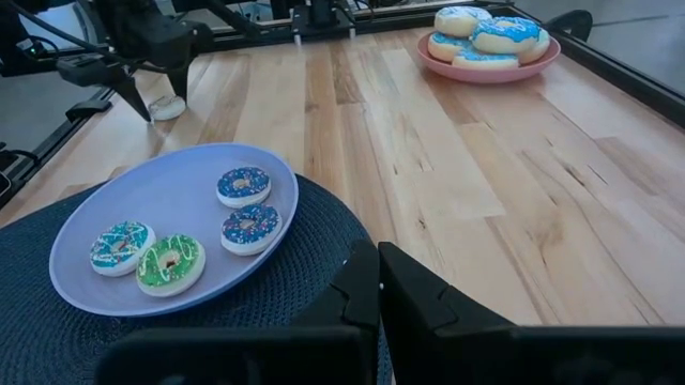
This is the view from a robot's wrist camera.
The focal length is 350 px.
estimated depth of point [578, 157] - 339 millimeters.
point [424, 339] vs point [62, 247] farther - Point [62, 247].
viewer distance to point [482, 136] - 381 millimeters.
